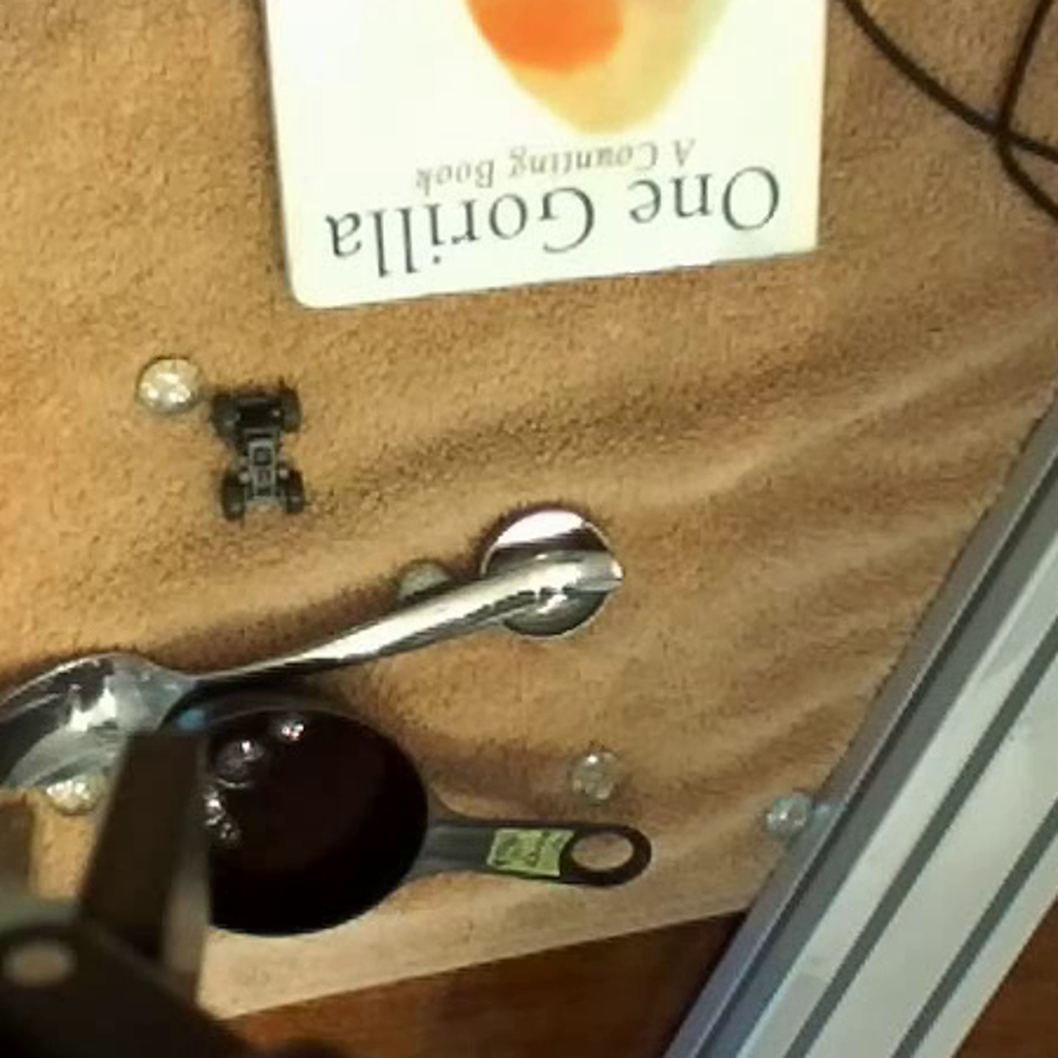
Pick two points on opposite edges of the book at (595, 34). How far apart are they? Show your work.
True size ≈ 16.0 cm
Edge pixels: (269, 34), (824, 34)
Apparent size = 824 − 269 = 555 px
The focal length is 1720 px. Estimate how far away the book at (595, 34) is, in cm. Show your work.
Depth = focal length × true size / apparent size = 1720 × 16.0 / 555 = 49.6 cm
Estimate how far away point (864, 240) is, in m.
0.53
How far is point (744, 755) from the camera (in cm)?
59.7
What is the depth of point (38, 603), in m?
0.53
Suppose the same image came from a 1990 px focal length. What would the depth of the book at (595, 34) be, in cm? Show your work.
Depth = focal length × true size / apparent size = 1990 × 16.0 / 555 = 57.4 cm
